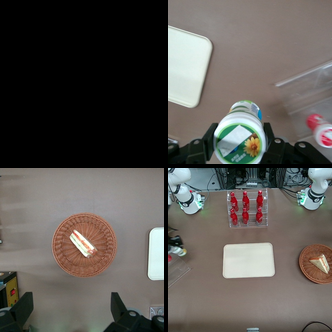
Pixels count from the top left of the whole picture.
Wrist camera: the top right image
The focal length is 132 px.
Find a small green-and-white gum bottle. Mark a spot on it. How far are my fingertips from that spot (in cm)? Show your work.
Where the fingertips would meet: pixel (241, 127), depth ≈ 15.5 cm
Small green-and-white gum bottle: pixel (240, 136), depth ≈ 12.7 cm
Forward = object depth − fingertip depth = 12.7 − 15.5 = -2.8 cm
Right of the fingertips ≈ 0.1 cm
Down from the fingertips ≈ 0.0 cm
Total distance = √(forward² + right² + down²) = √((-2.8)² + 0.1² + 0.0²) = 2.8 cm
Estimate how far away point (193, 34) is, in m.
0.462
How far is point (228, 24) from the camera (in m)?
0.451
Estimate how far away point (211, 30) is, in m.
0.457
